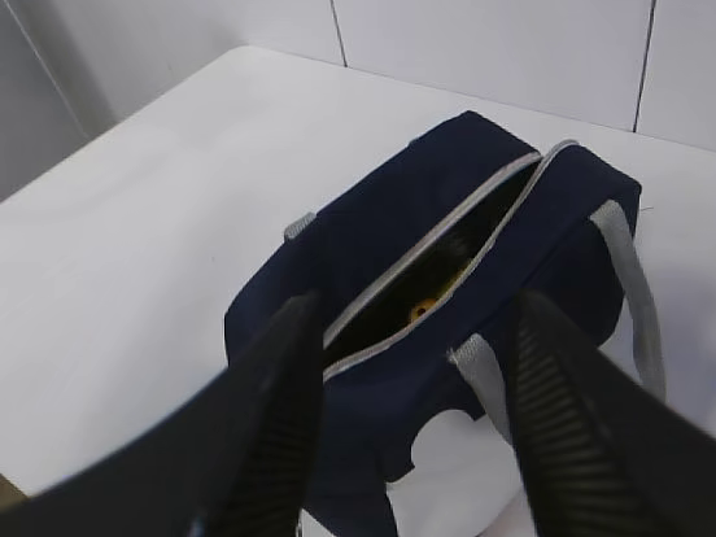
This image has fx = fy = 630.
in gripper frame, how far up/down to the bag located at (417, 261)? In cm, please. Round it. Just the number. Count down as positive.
10
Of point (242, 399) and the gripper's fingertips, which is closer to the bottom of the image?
point (242, 399)
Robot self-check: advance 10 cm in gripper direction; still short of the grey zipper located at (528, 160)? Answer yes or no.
yes
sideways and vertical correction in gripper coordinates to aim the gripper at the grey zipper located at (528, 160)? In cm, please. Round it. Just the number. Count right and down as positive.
[7, 6]
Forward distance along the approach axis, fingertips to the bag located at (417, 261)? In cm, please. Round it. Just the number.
21
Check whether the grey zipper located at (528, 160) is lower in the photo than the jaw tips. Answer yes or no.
no
